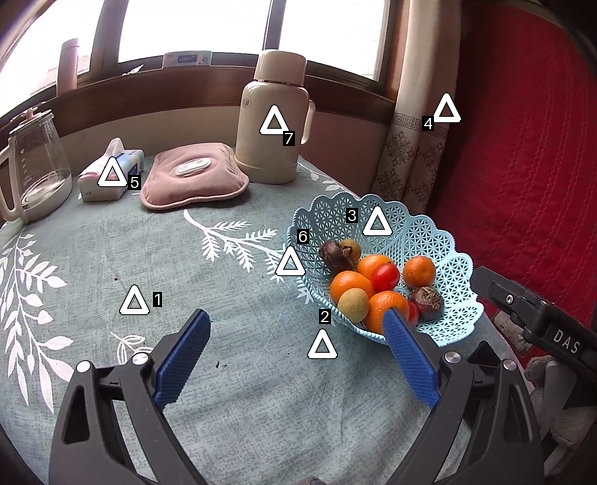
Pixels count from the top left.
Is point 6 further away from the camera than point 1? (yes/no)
yes

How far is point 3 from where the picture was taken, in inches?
11.7

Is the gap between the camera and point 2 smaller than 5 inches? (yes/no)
no

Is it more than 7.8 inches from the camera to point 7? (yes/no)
yes

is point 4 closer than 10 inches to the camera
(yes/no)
no

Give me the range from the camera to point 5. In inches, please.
10.7

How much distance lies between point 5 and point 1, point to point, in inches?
9.7

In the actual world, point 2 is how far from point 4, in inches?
39.0

